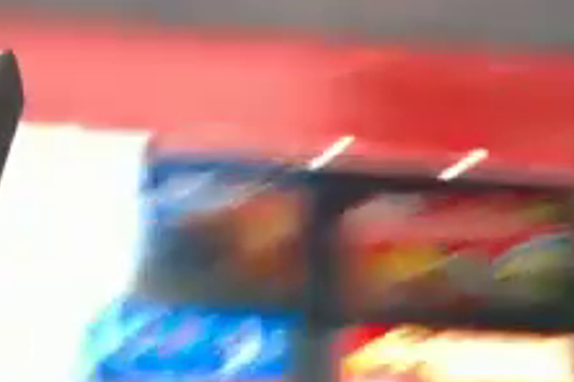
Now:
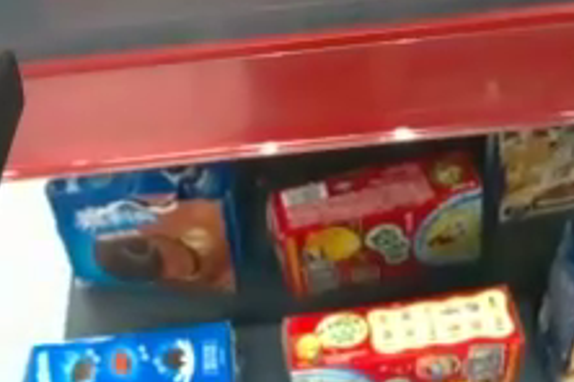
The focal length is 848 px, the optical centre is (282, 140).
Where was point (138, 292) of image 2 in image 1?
[210, 272]
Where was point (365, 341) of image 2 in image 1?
[423, 364]
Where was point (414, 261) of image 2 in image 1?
[484, 295]
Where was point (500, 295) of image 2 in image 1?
[571, 345]
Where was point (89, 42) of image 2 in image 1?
[237, 21]
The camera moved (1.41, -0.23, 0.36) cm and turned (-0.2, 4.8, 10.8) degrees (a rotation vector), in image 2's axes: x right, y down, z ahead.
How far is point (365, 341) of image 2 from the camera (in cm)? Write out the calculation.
Same point in image 1: (423, 364)
Lens distortion: small
With the camera's turn undone = (423, 364) rotated by (0.2, -4.8, -10.8) degrees = (390, 335)
Parallax in x = 390 − 365 = 25 px
Pixels from centre = 390 − 282 = 108 px
Depth = (focal length × move right − pixels from centre × move ahead) / parallax = (848 × 1.41 − 108 × 0.36) / 25 = (1195.68 − 38.88) / 25 = 1156.8 / 25 = 46.3 cm
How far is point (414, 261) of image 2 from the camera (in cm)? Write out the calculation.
Same point in image 1: (484, 295)
Lens distortion: small
With the camera's turn undone = (484, 295) rotated by (0.2, -4.8, -10.8) degrees = (435, 256)
Parallax in x = 435 − 414 = 21 px
Pixels from centre = 435 − 282 = 153 px
Depth = (focal length × move right − pixels from centre × move ahead) / parallax = (848 × 1.41 − 153 × 0.36) / 21 = (1195.68 − 55.08) / 21 = 1140.6 / 21 = 54.3 cm
